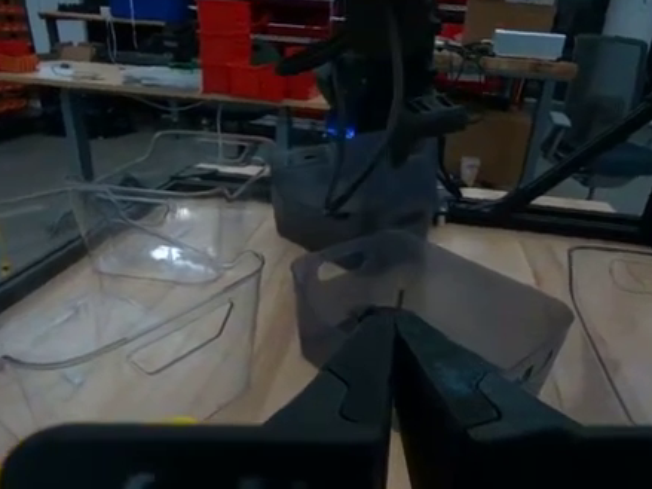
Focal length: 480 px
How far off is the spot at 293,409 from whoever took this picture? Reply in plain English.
It's about 6.3 centimeters away.
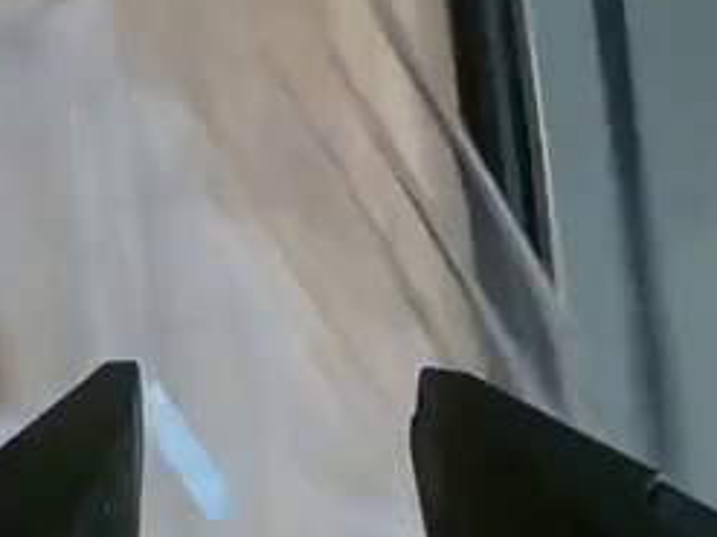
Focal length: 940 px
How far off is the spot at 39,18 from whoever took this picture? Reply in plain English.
It's about 27.5 centimeters away.
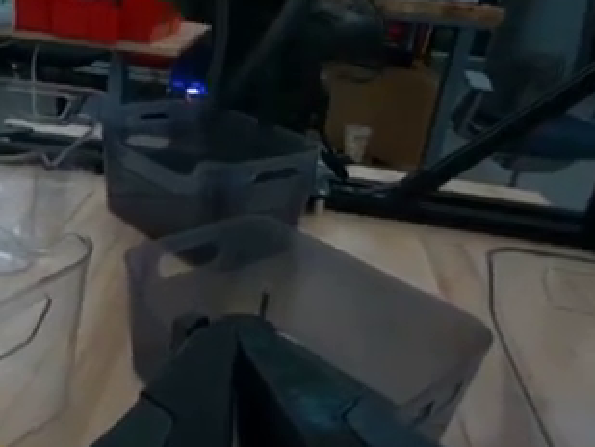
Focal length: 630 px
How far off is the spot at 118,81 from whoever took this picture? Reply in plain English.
It's about 226.6 centimeters away.
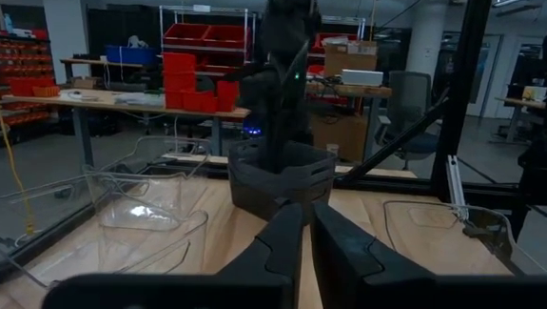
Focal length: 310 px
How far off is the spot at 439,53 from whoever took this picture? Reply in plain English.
It's about 460.8 centimeters away.
